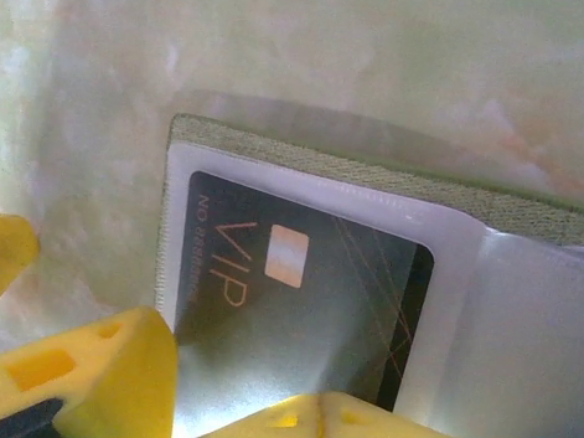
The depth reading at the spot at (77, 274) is 16.6 cm.
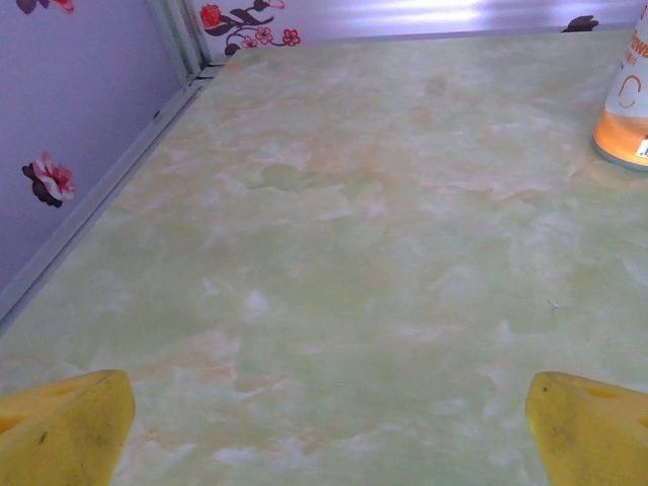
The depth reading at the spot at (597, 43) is 33.0 cm.
